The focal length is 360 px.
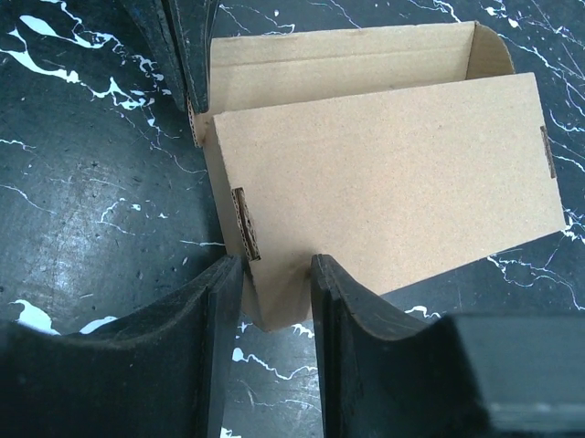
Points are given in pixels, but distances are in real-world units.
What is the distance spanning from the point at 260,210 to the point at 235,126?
35 millimetres

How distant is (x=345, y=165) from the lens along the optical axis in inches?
6.23

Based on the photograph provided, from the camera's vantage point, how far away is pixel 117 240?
176mm

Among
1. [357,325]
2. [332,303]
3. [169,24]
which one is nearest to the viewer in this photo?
[357,325]

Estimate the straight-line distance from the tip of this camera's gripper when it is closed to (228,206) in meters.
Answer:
0.032

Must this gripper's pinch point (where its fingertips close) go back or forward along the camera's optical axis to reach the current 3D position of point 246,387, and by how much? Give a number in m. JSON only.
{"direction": "forward", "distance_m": 0.044}

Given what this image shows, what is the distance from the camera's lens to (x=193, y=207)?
0.618ft

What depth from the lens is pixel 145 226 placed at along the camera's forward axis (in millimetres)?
181

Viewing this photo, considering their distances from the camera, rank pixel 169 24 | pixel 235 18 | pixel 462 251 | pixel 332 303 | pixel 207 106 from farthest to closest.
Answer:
pixel 235 18 > pixel 462 251 > pixel 207 106 > pixel 169 24 > pixel 332 303

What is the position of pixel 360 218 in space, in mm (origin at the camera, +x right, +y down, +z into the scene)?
(30, -2, 160)

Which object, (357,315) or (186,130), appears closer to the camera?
(357,315)

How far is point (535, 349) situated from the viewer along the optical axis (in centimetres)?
3.3

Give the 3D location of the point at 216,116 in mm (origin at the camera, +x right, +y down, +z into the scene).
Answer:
(-30, -42, 141)

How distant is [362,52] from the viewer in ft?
0.672

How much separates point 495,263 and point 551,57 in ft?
0.559

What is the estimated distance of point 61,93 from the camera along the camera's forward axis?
17.1 cm

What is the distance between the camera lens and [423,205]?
0.171 metres

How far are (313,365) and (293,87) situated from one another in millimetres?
157

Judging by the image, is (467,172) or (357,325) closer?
(357,325)

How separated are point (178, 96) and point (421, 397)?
0.471ft

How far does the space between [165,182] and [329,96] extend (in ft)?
0.335

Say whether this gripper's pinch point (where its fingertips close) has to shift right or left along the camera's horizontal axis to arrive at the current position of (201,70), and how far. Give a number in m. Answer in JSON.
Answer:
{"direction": "left", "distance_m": 0.027}

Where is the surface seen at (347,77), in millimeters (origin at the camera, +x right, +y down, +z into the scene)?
(31, -83, 205)

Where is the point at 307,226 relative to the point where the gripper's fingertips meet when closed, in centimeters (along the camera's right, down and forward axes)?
(1.4, -1.5, 0.2)

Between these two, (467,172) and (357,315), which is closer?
(357,315)

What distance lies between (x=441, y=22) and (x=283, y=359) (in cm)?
24.3

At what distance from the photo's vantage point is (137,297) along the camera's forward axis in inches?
7.01
